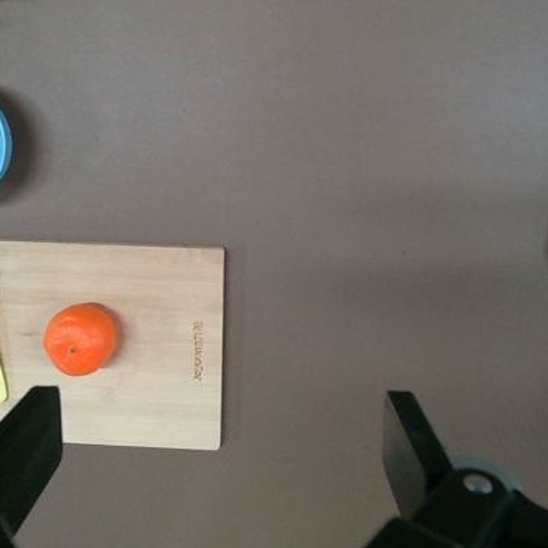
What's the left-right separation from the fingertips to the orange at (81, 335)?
To line the gripper up with the orange at (81, 335), it needs to move 17.3cm left.
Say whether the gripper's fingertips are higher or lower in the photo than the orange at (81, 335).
In the photo, the gripper's fingertips appear lower than the orange at (81, 335).
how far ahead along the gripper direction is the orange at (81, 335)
In the pointing direction, the distance still to close between the jaws and the orange at (81, 335) is 39.6cm.
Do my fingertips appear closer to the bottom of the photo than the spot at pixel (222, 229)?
Yes.
